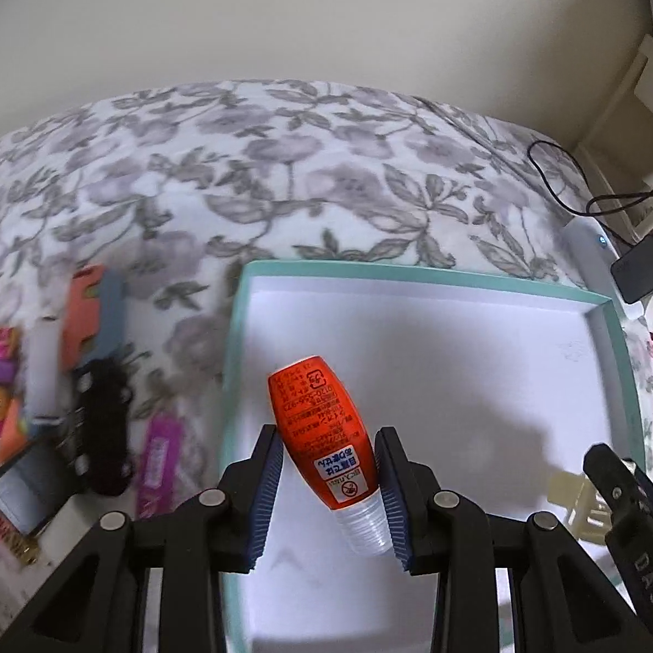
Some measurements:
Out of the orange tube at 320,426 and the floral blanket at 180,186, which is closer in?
The orange tube sits closer.
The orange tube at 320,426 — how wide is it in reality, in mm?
Best guess: 27 millimetres.
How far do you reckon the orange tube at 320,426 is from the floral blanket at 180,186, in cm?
Around 23.0 centimetres, point to point.
